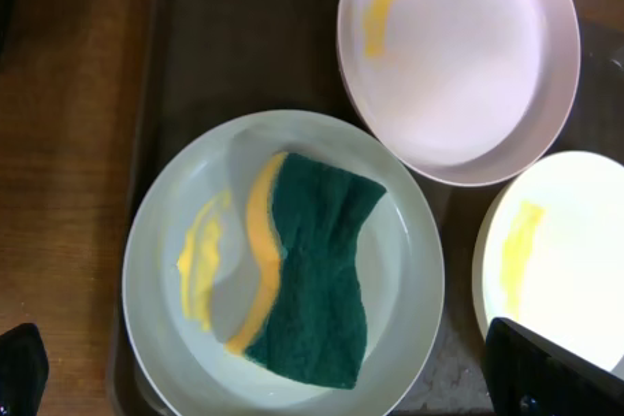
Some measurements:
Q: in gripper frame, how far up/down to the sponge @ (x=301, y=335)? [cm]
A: In gripper coordinates, the vertical correction needed to align with the sponge @ (x=301, y=335) is 9.2 cm down.
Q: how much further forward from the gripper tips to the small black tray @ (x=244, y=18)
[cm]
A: About 22.6 cm.
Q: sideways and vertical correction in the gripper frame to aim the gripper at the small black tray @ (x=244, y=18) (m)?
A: It's 0.015 m to the left and 0.046 m up.
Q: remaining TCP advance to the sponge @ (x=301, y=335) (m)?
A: 0.097 m or so.
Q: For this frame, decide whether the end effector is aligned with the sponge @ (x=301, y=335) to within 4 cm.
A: No
